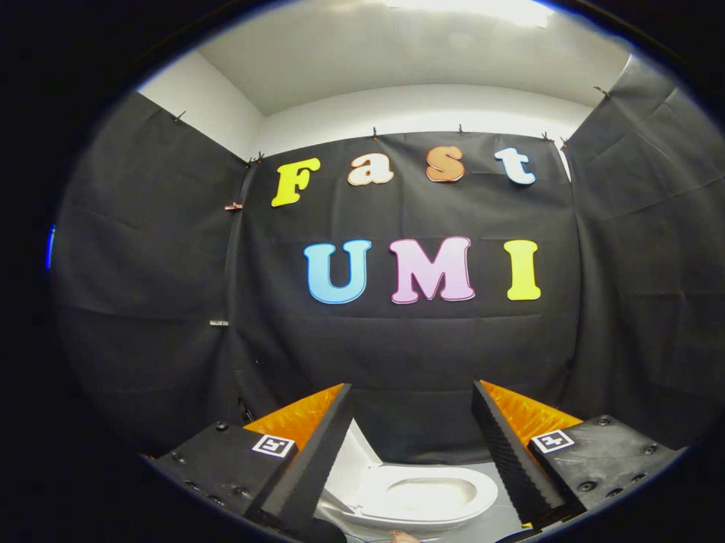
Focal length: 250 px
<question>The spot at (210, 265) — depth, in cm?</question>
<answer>roughly 128.3 cm</answer>
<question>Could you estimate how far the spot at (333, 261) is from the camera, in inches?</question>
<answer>roughly 47.7 in</answer>
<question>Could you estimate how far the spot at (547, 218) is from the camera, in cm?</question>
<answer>roughly 97.6 cm</answer>
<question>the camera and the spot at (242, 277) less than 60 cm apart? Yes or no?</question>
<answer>no</answer>
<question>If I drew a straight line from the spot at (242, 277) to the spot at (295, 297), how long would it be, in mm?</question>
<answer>roughly 421 mm</answer>
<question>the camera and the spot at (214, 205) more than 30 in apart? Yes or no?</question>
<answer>yes</answer>
